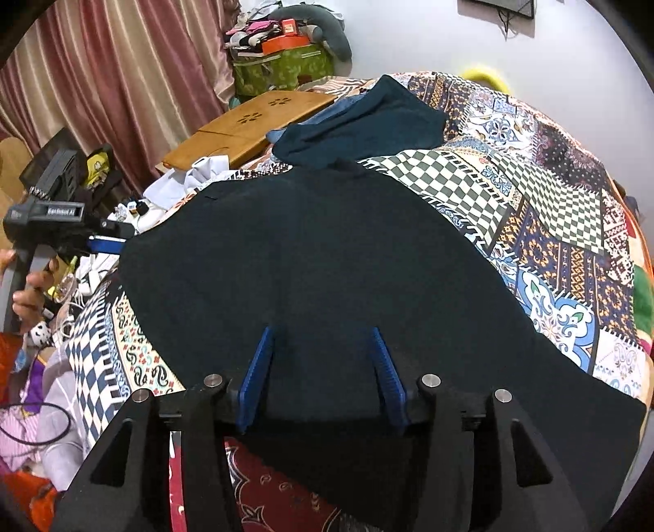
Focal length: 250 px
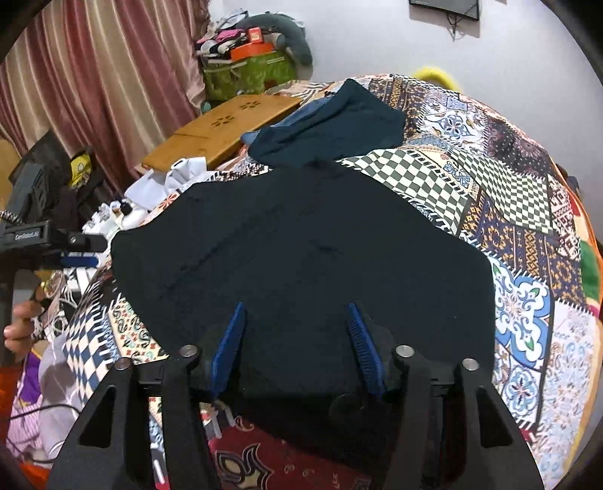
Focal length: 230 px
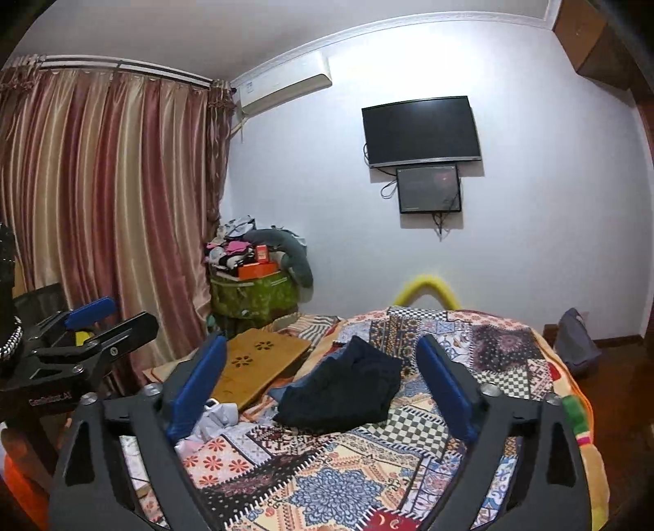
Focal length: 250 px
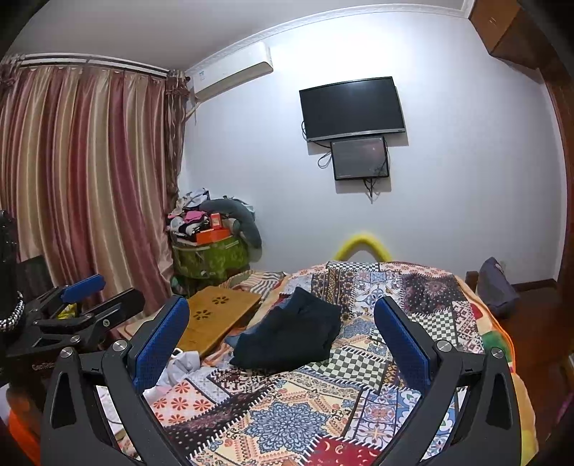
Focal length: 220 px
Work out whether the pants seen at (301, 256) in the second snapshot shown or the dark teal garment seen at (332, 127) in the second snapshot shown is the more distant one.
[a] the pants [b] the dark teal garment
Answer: b
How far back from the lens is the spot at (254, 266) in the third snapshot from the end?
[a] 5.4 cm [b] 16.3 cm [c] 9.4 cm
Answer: b
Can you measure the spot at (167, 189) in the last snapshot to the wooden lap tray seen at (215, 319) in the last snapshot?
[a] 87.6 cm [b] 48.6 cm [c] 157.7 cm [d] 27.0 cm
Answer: c
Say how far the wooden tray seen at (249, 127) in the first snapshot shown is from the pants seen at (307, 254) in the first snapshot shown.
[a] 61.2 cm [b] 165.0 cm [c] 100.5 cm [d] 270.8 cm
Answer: a
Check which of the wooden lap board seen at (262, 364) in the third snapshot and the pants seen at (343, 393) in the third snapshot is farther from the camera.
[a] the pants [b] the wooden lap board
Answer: b
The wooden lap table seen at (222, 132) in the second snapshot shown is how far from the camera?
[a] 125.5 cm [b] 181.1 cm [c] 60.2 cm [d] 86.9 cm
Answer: c
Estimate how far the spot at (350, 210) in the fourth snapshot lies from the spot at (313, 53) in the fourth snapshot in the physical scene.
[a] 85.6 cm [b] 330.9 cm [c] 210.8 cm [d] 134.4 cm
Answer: d
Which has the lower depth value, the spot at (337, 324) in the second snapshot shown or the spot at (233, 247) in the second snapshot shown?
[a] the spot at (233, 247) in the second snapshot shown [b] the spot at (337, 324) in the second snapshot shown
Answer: b
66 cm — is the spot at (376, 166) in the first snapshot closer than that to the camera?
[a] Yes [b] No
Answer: a
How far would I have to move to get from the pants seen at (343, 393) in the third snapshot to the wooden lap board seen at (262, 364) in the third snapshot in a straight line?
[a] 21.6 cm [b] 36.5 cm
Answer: b
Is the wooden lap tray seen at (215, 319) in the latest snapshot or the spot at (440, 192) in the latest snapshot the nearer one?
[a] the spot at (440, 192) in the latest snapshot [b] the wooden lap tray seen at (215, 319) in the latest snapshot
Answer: b
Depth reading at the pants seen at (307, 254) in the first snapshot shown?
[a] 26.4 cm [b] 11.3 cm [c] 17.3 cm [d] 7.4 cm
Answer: c
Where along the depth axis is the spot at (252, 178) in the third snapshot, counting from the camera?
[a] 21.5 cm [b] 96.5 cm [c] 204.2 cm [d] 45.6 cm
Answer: c
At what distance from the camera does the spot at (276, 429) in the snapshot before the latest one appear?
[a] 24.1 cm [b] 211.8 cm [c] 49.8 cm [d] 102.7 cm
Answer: c
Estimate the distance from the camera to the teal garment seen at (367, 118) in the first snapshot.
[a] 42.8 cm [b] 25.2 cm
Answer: a
